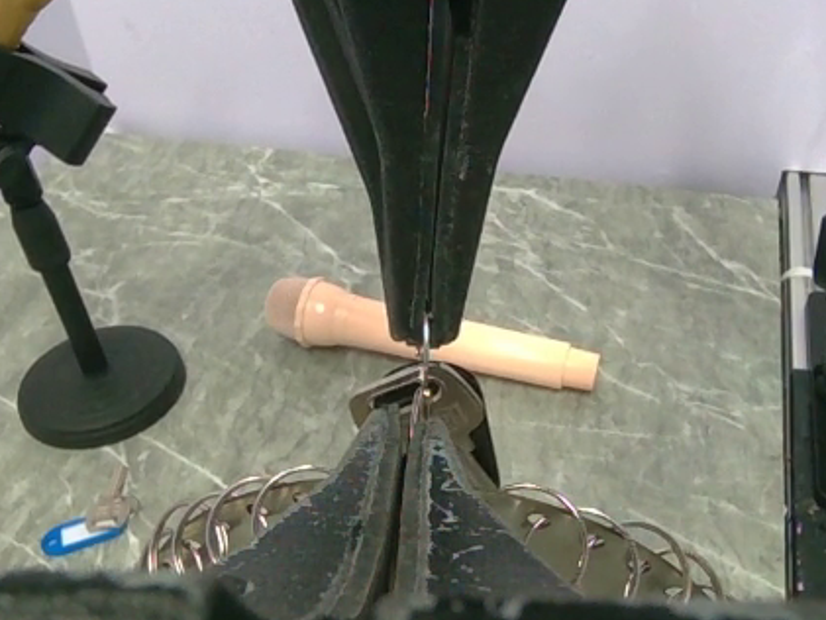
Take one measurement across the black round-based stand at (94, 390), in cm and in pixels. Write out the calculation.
True size ≈ 10.8 cm
Opposite edges: (22, 418), (182, 357)
Size in the image = √((182 - 22)² + (418 - 357)²) = 171 px
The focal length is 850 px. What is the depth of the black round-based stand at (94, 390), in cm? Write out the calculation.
Depth = focal length · true size / size in the image = 850 · 10.8 / 171 = 53.7 cm
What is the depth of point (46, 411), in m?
0.554
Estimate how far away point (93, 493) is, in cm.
51.7
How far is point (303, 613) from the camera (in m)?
0.069
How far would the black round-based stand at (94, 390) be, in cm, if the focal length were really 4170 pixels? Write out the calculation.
Depth = focal length · true size / size in the image = 4170 · 10.8 / 171 = 263.4 cm
